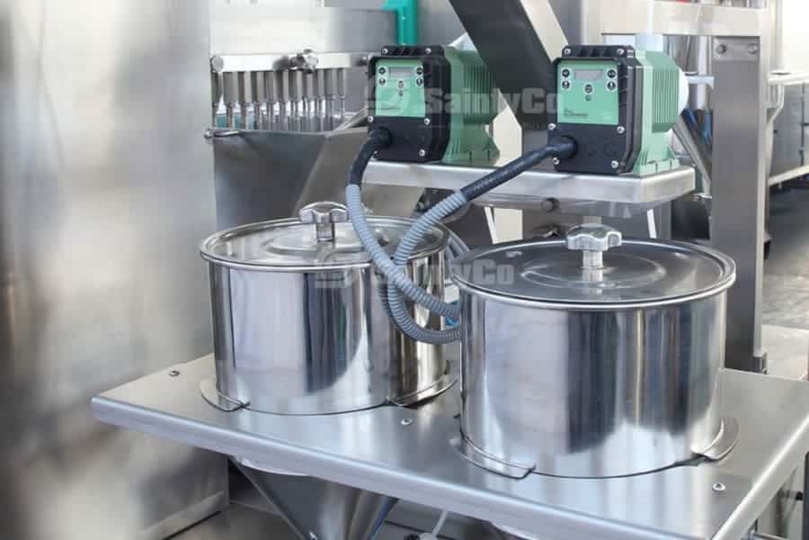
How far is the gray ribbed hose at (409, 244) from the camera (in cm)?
101.6
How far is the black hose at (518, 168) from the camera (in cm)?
95.3
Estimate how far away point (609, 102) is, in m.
0.940
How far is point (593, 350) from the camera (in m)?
0.925
